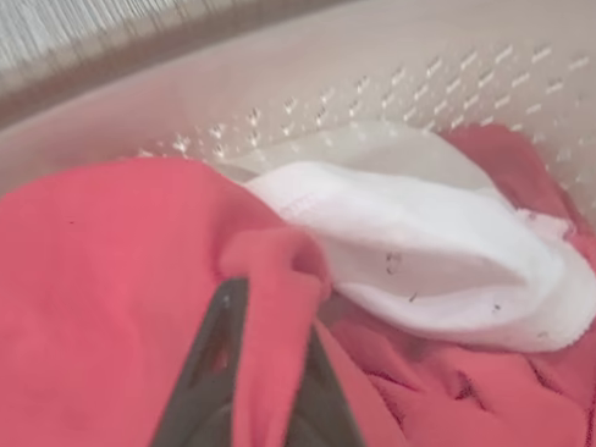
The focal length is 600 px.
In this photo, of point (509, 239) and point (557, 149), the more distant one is point (557, 149).
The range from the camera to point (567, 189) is 0.240 meters.
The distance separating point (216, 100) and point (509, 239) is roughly 0.095 meters.
